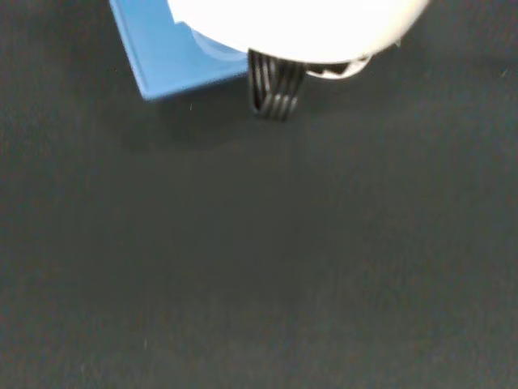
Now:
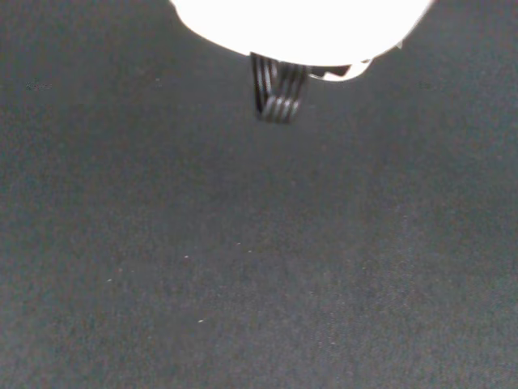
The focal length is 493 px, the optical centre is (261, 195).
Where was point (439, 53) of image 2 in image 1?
[328, 170]
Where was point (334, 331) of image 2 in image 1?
out of view
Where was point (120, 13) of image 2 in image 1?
[86, 155]
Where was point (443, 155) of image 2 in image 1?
[340, 245]
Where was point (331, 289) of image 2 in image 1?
[261, 362]
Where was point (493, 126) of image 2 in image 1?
[374, 221]
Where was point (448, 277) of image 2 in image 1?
[354, 344]
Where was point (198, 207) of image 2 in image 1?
[150, 302]
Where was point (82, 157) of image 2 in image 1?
[55, 268]
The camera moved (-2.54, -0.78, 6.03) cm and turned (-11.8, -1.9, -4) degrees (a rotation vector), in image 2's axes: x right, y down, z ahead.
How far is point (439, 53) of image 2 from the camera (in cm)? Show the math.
Match in image 1: (328, 170)
Lens distortion: small
With the camera's turn undone = (328, 170) rotated by (11.8, 1.9, 4) degrees = (352, 71)
Shift in x = 352 - 439 = -87 px
Pixels from centre = 352 - 261 = 91 px
Depth = (focal length * move right - pixels from centre * move ahead) / shift = (493 * (-2.54) - 91 * 6.03) / (-87) = (-1252.22 - 548.73) / (-87) = -1800.95 / (-87) = 20.7 cm
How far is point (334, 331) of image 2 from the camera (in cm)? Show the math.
Match in image 1: out of view, so can't triangulate
Estimated depth: about 21.7 cm
